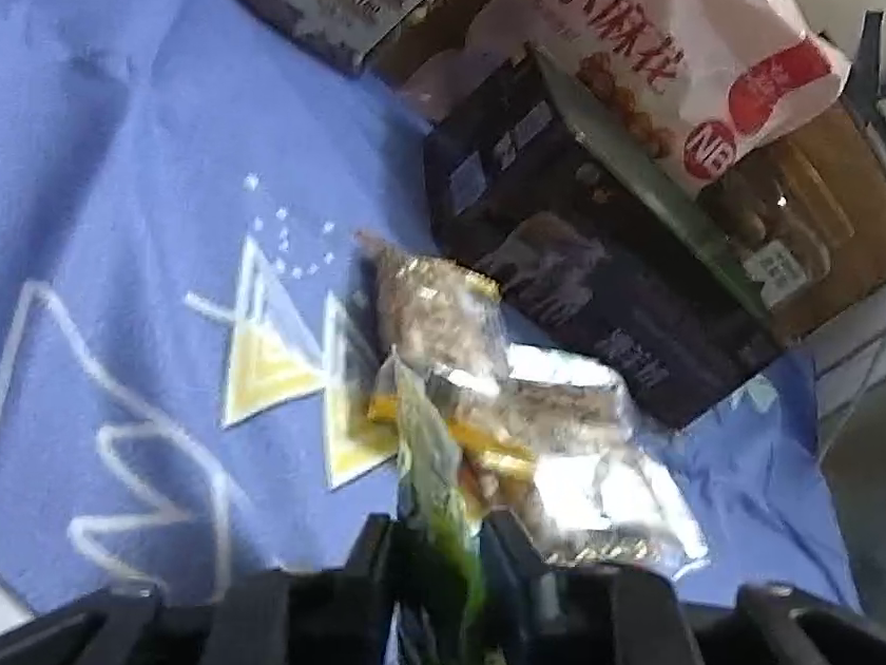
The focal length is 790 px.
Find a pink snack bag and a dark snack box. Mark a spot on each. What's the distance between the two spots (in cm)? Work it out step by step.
Pink snack bag: pixel (662, 13), depth ≈ 43.8 cm
Dark snack box: pixel (545, 198), depth ≈ 35.3 cm
Offset in the image plane ≈ 16.2 cm
Depth offset = 43.8 − 35.3 = 8.5 cm
Distance = √(offset in the image plane² + depth offset²) = √(16.2² + 8.5²) = 18.3 cm
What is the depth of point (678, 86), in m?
0.465
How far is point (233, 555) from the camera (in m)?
0.168
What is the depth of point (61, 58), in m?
0.215
